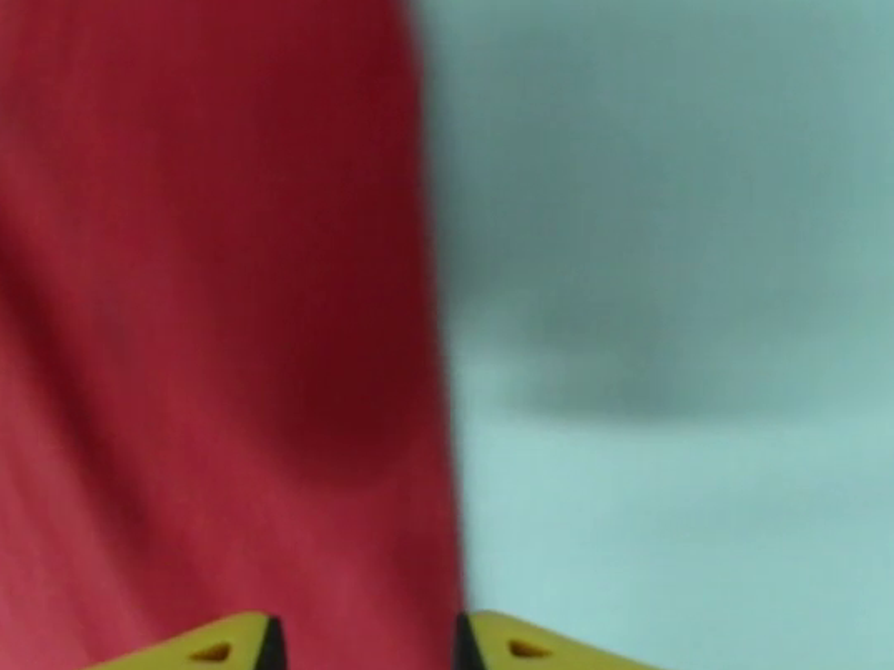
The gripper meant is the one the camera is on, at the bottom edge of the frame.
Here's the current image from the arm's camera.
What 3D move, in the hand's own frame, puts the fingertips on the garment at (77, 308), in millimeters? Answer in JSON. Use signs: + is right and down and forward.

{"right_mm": -64, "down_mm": -22, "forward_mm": 58}

